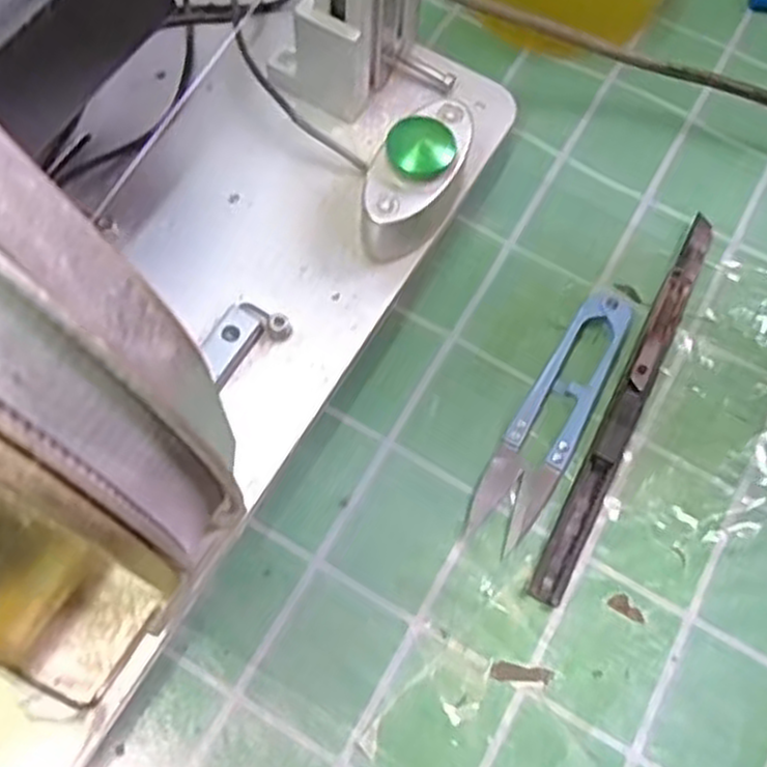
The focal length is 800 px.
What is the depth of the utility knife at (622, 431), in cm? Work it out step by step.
Edges: (707, 219), (541, 600)
Physical size across the view: about 15.1 cm
Size in the image = sqrt((707 - 541)^2 + (600 - 219)^2) = 416 px
Distance from the camera = focal length * physical size / size in the image = 800 * 15.1 / 416 = 29.0 cm
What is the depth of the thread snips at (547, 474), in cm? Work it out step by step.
Edges: (602, 288), (470, 535)
Physical size across the view: about 10.0 cm
Size in the image = sqrt((602 - 470)^2 + (535 - 288)^2) = 280 px
Distance from the camera = focal length * physical size / size in the image = 800 * 10.0 / 280 = 28.6 cm
